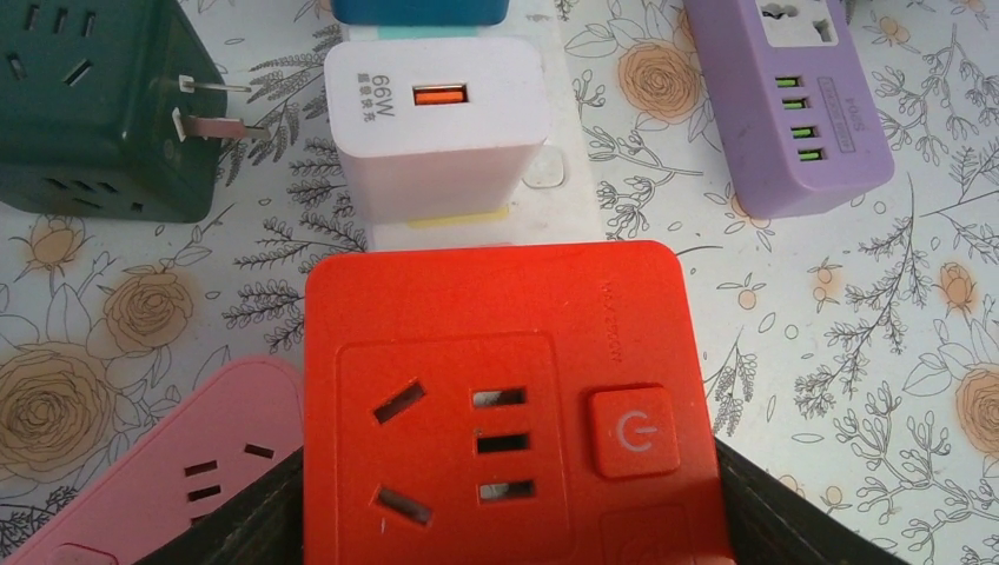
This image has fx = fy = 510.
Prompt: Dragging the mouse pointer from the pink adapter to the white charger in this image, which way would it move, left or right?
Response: Right

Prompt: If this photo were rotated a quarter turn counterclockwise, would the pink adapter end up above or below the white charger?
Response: Below

